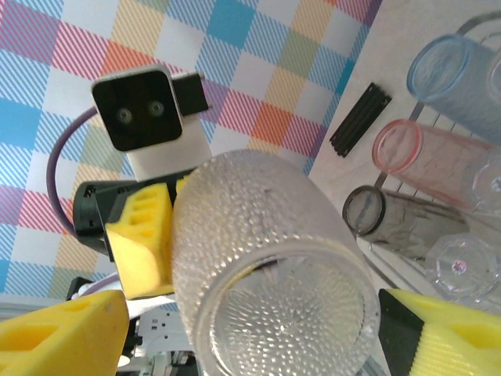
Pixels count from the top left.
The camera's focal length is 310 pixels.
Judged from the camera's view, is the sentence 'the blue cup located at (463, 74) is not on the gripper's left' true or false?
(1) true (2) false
1
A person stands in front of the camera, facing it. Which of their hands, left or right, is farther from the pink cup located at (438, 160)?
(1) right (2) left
1
